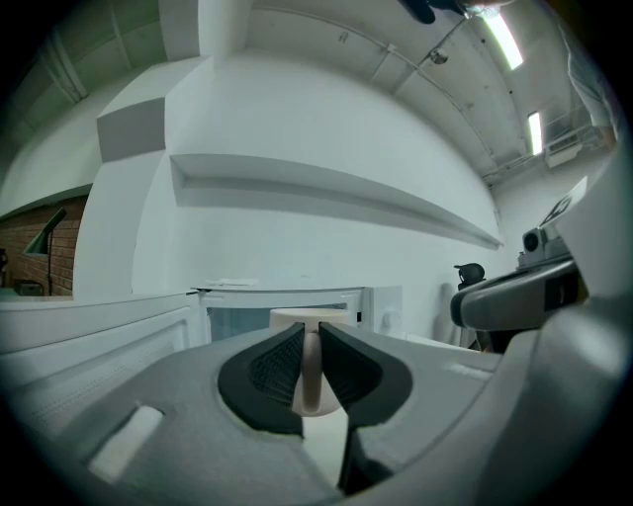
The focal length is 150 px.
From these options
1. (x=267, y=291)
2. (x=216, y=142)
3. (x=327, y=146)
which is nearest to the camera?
(x=267, y=291)

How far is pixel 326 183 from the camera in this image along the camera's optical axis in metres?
0.686

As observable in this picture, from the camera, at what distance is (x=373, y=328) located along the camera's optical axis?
11.33 inches

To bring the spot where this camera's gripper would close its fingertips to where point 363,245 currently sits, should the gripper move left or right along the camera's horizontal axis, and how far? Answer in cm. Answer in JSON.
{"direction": "right", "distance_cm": 25.0}

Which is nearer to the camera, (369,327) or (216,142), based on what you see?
(369,327)

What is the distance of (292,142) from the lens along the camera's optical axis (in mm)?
547

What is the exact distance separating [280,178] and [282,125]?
0.255 meters

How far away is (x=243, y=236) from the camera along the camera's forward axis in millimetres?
578

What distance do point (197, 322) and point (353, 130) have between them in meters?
1.031

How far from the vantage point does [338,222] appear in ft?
2.404

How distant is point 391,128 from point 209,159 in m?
1.202

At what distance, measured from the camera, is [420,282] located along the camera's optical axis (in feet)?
2.868

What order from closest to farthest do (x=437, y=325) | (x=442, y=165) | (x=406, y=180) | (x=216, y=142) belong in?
(x=216, y=142), (x=406, y=180), (x=437, y=325), (x=442, y=165)

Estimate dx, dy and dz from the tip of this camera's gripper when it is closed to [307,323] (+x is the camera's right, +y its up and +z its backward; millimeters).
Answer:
(-14, -6, -5)

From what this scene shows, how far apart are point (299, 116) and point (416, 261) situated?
1.109m

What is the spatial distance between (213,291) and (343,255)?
582mm

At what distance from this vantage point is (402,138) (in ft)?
2.881

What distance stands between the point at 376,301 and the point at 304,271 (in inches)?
15.04

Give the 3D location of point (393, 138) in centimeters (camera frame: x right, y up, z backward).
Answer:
(55.1, 78.5, -82.6)

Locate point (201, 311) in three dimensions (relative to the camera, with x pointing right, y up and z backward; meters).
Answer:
(-0.192, -0.104, -0.209)

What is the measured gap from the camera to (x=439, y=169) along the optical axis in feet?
3.321

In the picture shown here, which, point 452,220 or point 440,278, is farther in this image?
point 452,220

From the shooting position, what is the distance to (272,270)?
593 mm

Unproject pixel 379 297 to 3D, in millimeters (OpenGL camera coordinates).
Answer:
(141, -102, -301)

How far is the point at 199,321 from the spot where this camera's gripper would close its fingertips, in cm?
22.9

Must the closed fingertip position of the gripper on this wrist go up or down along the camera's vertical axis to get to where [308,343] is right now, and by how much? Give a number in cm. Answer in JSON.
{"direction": "down", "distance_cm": 2.1}

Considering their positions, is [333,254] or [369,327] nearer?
[369,327]
